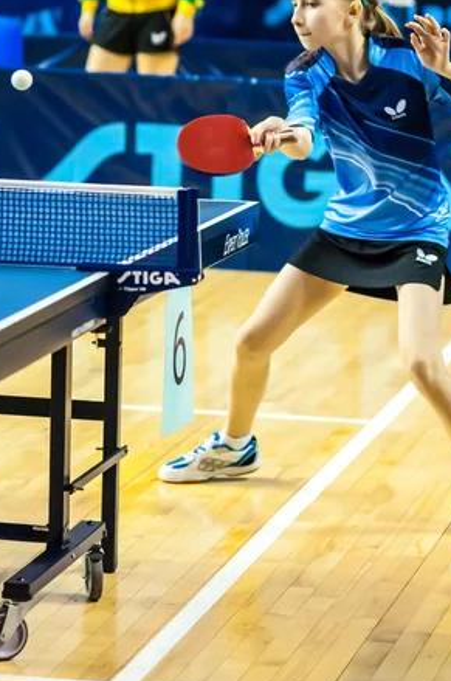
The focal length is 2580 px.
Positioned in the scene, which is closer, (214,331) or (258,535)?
(258,535)

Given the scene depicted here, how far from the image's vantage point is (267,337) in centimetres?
767

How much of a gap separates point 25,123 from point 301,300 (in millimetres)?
6208

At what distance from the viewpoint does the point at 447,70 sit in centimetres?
667

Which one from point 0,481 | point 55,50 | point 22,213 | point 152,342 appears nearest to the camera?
point 22,213

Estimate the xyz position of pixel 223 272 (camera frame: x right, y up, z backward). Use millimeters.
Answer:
(-8, 358, -13554)

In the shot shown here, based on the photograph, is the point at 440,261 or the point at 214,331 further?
the point at 214,331

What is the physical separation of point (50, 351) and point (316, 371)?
511 centimetres

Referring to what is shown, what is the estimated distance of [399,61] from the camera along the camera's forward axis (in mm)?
7160

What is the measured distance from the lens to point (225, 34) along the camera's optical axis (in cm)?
2179

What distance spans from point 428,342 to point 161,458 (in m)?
1.79

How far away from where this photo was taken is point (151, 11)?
1494cm

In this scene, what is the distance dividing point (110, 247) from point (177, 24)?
8.33 m

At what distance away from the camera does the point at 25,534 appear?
637cm

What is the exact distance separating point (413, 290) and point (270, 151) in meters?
1.13

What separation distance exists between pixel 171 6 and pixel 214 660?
30.5 feet

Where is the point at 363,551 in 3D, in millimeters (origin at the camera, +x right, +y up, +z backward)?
(390, -596, -7309)

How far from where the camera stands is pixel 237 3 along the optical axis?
21.9 meters

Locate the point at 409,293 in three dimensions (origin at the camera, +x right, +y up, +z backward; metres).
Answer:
(0.51, 0.13, -7.20)

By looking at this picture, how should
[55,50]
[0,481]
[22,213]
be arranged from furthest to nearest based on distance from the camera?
[55,50] > [0,481] > [22,213]

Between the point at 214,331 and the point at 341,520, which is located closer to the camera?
the point at 341,520

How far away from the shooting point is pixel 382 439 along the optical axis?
29.6 feet

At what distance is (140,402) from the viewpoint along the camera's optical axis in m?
9.73
